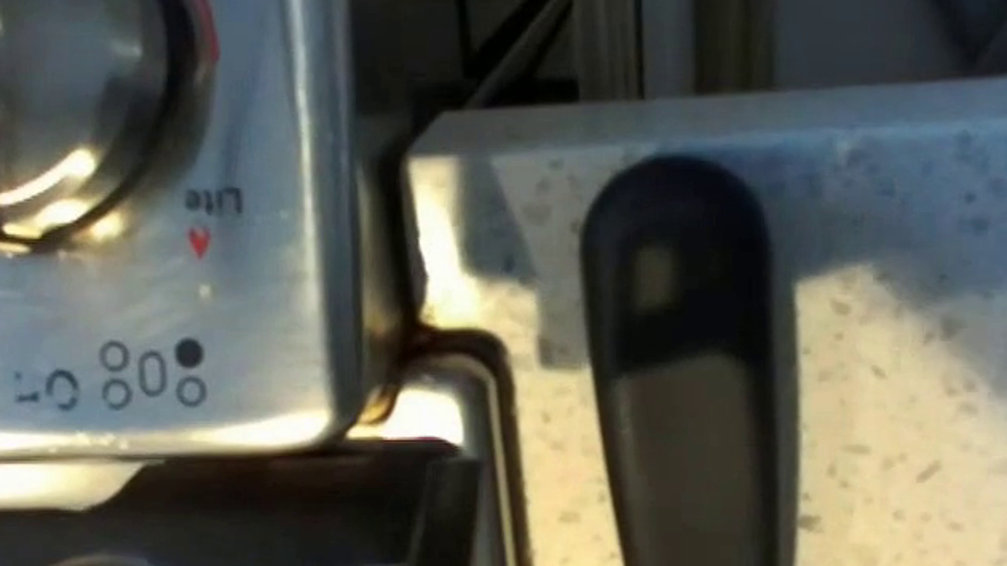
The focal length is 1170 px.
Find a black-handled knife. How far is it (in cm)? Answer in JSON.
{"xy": [680, 330], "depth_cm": 18.1}
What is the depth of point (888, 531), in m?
0.21
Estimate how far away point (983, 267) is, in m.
0.19
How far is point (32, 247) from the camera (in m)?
0.18
